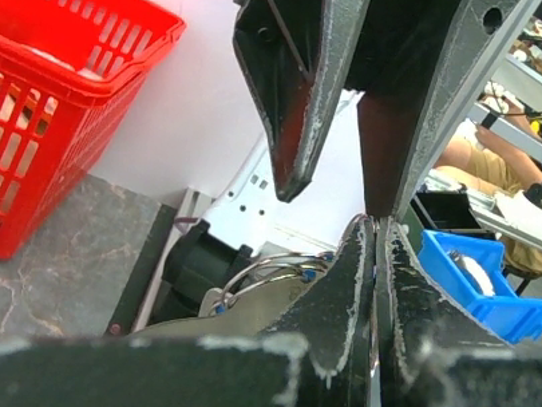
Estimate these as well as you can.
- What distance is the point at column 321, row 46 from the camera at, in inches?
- Roughly 6.6 inches
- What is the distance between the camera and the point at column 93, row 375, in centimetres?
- Roughly 3.5 centimetres
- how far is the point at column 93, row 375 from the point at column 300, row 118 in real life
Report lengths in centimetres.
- Roughly 14.3 centimetres
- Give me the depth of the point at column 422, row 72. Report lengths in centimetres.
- Roughly 18.5 centimetres
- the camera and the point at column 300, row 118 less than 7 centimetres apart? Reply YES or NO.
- NO
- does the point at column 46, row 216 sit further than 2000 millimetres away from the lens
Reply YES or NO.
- NO
